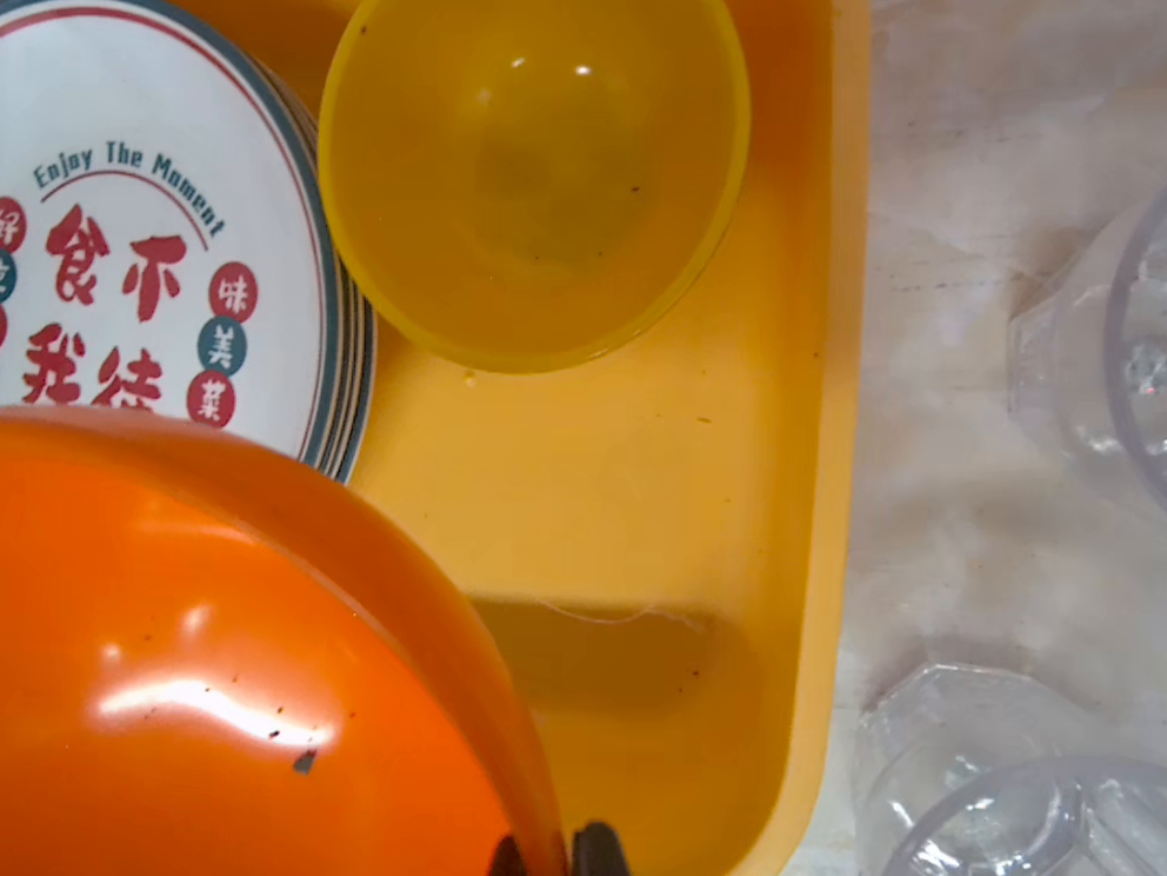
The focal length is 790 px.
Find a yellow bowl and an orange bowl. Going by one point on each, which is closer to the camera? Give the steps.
Yellow bowl: at (534, 125), depth ~ 24.0 cm
Orange bowl: at (48, 765), depth ~ 12.5 cm
Depths: 12.5 < 24.0
Closer: orange bowl
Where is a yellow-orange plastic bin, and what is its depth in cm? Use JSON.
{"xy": [618, 504], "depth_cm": 25.2}
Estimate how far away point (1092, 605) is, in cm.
22.5
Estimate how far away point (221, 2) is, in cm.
25.7
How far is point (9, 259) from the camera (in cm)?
27.3
